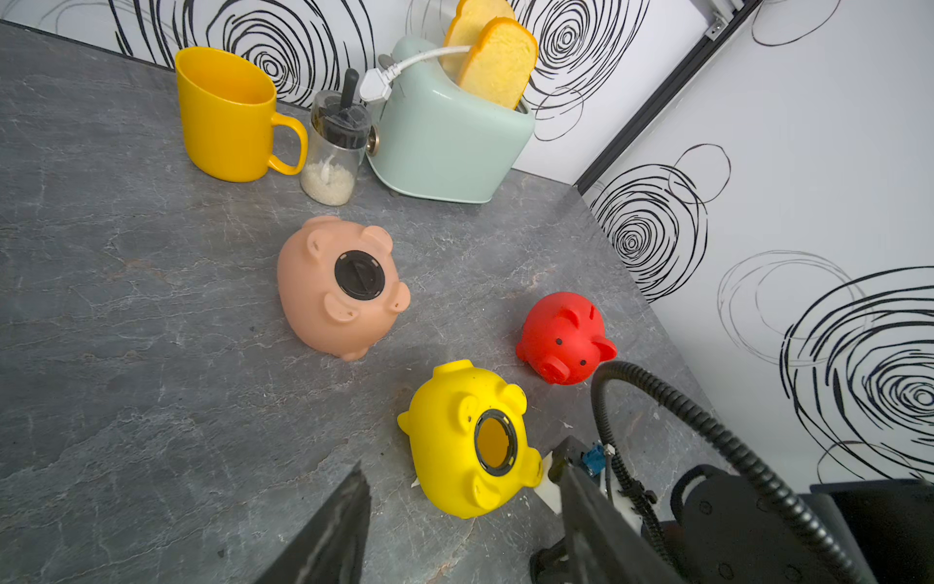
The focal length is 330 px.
1. What lateral offset do the fingertips have to make up to be aligned with the black plug, in m?
left by 0.089 m
2. Distance from the end of the fingers to the yellow pig, please. (Unit: m)
approximately 0.165 m
3. How far forward of the tool tip is the black plug, along the tool axis, in m?
approximately 0.197 m
